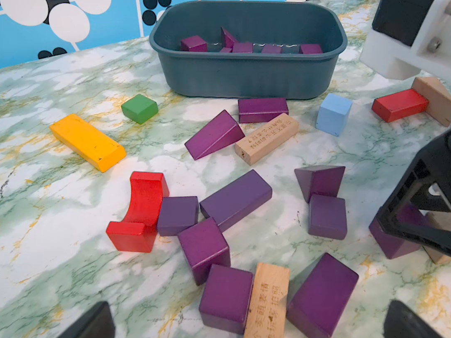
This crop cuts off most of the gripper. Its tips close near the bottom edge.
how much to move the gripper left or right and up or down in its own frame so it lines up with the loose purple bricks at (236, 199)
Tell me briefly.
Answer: It's 5 millimeters left and 54 millimeters down.
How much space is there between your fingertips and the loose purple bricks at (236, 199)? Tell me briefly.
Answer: 152 millimeters, roughly.
